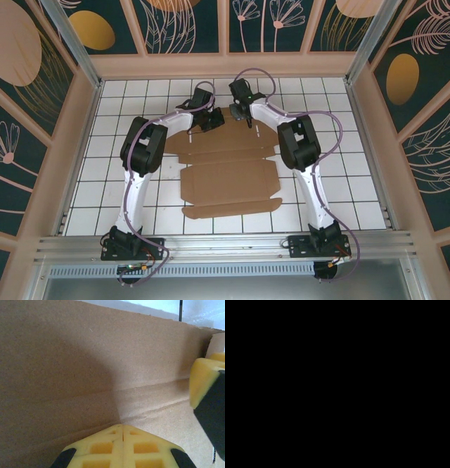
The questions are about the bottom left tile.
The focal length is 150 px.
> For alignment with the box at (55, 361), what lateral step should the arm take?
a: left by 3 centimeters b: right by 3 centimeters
a
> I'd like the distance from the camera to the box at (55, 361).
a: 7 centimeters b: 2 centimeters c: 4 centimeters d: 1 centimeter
a
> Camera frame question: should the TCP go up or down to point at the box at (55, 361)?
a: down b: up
b
